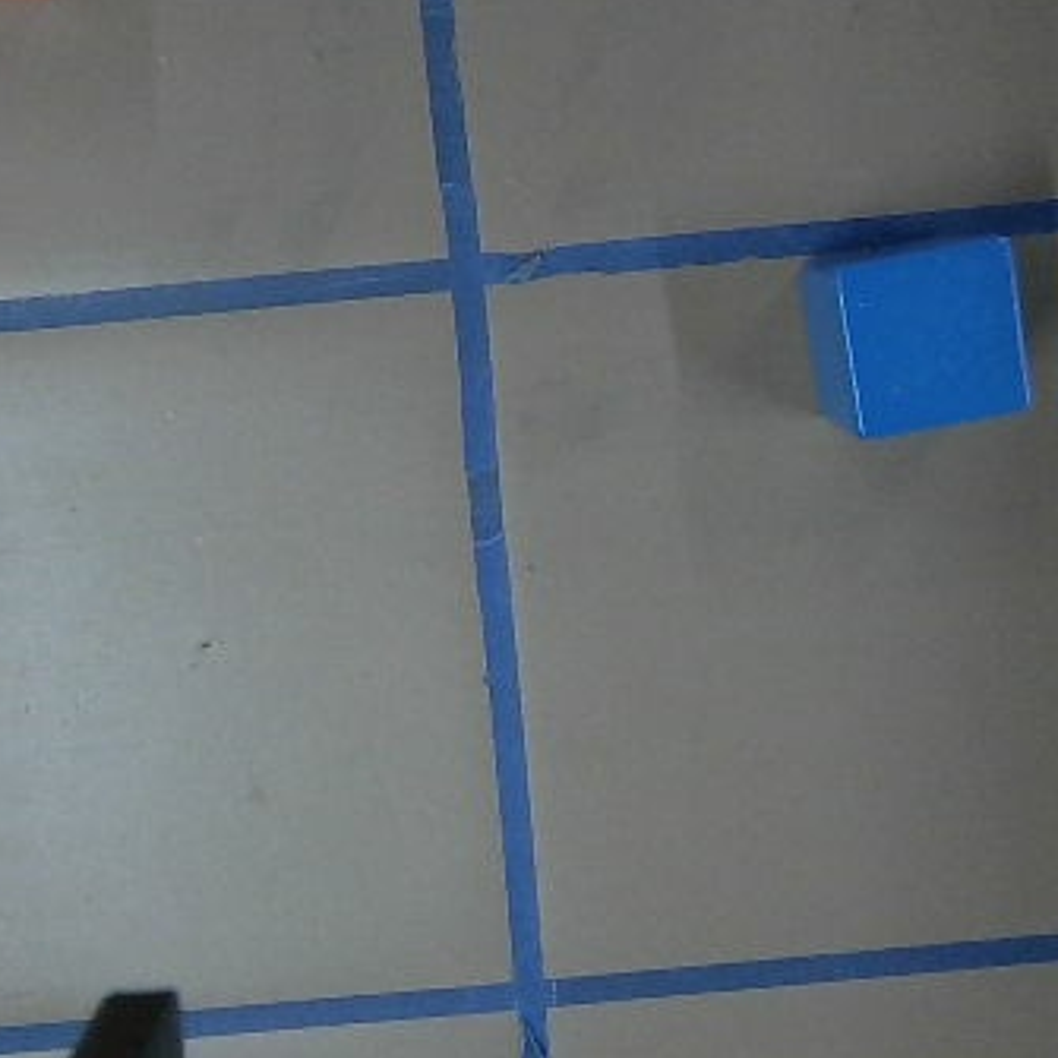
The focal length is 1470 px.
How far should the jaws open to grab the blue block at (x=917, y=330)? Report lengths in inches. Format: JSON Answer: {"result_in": 2.3}
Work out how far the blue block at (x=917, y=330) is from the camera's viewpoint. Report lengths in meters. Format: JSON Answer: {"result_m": 0.403}
